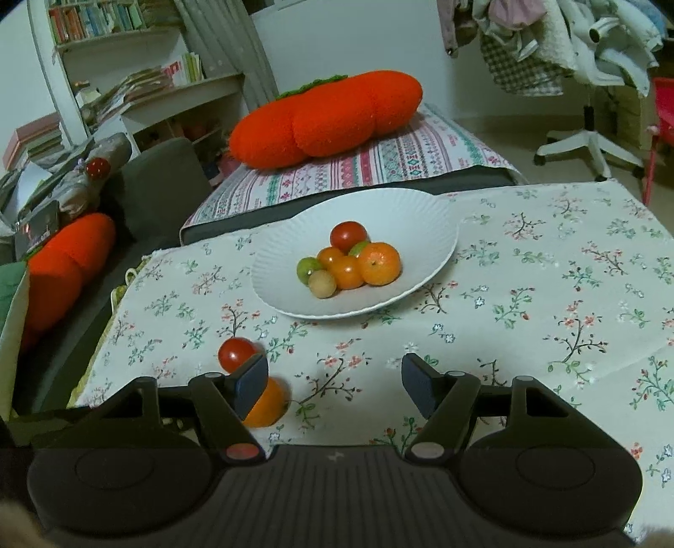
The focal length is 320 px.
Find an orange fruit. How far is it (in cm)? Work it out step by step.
Position in the image: (380, 267)
Opposite edges: (358, 268), (400, 259)
Apparent size = √((400 - 358)² + (268 - 259)²) = 43 px
Real size ≈ 3.5 cm
Distance from the camera = focal length × real size / apparent size = 320 × 3.5 / 43 = 26.0 cm
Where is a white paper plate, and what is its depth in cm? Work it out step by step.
Position in the image: (415, 221)
Opposite edges: (254, 290), (454, 218)
Apparent size = √((454 - 254)² + (290 - 218)²) = 213 px
Real size ≈ 19.8 cm
Distance from the camera = focal length × real size / apparent size = 320 × 19.8 / 213 = 29.7 cm
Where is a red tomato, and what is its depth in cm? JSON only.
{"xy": [235, 350], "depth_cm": 23.4}
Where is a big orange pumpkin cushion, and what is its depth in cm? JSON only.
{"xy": [331, 119], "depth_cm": 39.4}
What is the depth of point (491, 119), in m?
1.459
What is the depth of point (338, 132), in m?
0.405
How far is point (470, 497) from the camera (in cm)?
4.1
